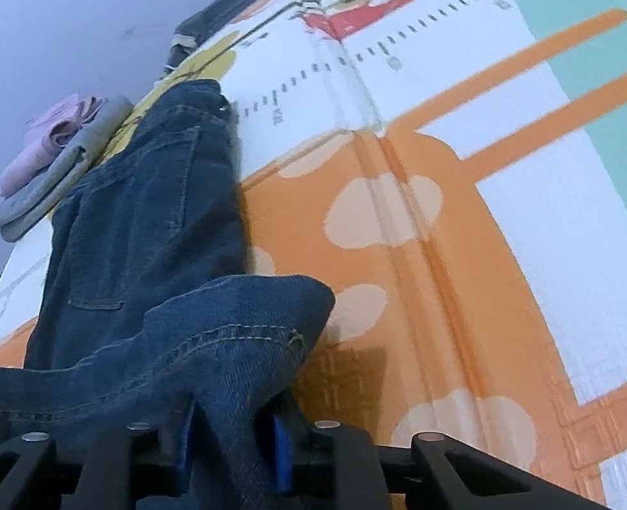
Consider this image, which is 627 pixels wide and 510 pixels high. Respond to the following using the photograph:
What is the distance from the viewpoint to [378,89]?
0.364 m

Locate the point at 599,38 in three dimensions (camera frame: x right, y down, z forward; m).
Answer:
(0.197, -0.145, 0.259)

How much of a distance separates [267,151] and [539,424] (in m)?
0.284

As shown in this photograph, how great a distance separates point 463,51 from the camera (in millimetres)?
333

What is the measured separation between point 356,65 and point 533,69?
17.4 centimetres

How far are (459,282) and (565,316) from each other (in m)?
0.055

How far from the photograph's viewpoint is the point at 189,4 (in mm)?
1619

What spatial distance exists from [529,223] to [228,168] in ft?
0.734

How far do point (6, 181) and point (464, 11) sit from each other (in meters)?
0.730

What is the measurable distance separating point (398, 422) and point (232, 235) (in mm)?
164

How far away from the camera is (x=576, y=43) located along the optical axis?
0.268 metres

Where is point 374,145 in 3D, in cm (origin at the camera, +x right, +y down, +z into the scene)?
(4.1, -7.2, 31.5)

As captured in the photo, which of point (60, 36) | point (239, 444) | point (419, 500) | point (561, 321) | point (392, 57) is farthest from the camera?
point (60, 36)

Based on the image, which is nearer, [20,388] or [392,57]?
[20,388]

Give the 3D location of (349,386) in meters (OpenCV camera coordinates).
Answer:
(0.016, 0.056, 0.204)

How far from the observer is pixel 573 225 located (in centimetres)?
20.1

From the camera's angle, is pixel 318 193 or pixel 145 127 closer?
pixel 318 193

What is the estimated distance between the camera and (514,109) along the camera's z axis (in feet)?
0.876

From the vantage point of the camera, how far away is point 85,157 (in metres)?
0.639

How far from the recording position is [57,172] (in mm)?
646

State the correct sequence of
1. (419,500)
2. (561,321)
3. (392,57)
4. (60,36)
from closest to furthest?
1. (419,500)
2. (561,321)
3. (392,57)
4. (60,36)

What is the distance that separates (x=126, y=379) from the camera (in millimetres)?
212
